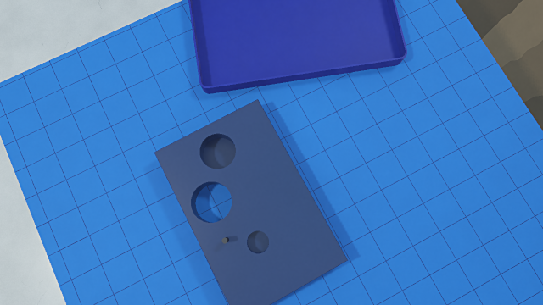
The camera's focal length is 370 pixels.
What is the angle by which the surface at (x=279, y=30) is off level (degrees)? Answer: 0
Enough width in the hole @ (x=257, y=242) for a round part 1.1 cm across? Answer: yep
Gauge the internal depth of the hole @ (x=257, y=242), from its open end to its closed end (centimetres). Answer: 0.9
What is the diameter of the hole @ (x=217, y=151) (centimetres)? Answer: 3.0
